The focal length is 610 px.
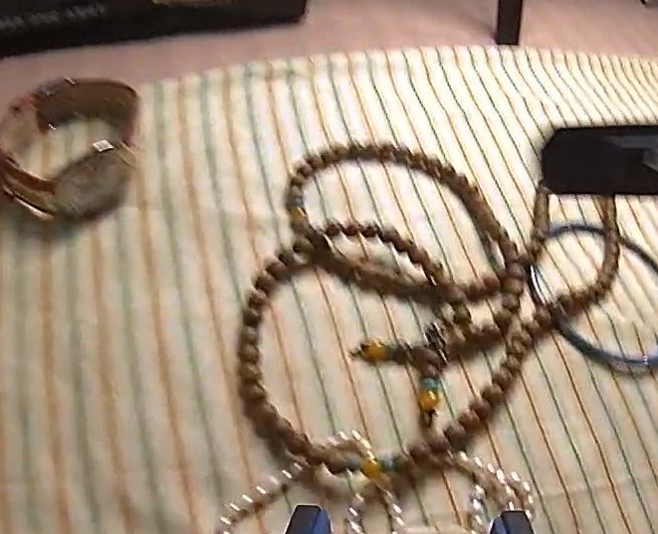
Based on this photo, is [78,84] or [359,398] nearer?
[359,398]

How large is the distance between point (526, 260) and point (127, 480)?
0.154 meters

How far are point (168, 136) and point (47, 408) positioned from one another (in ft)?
0.376

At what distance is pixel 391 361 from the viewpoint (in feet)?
0.617

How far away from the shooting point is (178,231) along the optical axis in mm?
206

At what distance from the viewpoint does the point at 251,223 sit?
213 mm

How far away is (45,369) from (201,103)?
0.125 meters

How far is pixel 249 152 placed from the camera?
0.760ft

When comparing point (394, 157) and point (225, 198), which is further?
point (394, 157)

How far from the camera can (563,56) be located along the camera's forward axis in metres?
0.315

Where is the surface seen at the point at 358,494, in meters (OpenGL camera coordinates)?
(0.008, -0.063, -0.161)

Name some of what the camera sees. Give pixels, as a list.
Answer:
- gold watch [69, 156]
- brown wooden bead necklace [402, 300]
- thin blue bangle [611, 300]

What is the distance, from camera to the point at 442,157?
24.7cm

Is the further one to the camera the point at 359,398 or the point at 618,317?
the point at 618,317

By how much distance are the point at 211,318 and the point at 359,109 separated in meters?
0.117

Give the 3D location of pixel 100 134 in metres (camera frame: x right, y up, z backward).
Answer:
(-0.090, 0.054, -0.225)

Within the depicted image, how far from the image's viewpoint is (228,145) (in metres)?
0.233

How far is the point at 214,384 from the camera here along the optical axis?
17.6 cm
